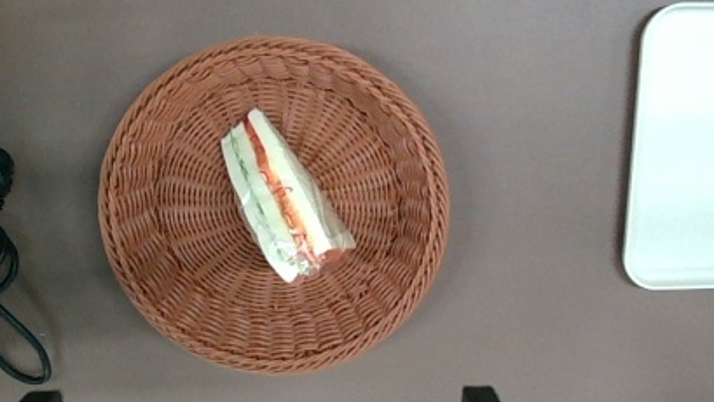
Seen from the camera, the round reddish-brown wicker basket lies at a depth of 61.7 centimetres.
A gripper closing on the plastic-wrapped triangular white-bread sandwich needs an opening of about 5.8 centimetres.
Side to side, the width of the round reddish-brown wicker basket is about 28.9 centimetres.
